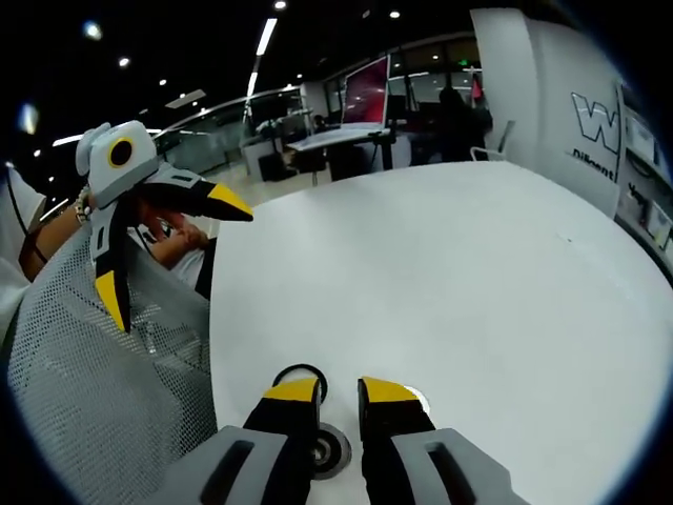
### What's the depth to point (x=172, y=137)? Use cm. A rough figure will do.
304

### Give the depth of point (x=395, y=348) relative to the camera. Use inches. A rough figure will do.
7

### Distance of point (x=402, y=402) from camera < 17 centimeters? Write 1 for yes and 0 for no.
1

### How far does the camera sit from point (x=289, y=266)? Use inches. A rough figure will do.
11

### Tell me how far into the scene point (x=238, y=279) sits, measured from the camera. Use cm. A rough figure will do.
28

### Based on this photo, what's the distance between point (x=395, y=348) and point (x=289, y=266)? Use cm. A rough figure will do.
17

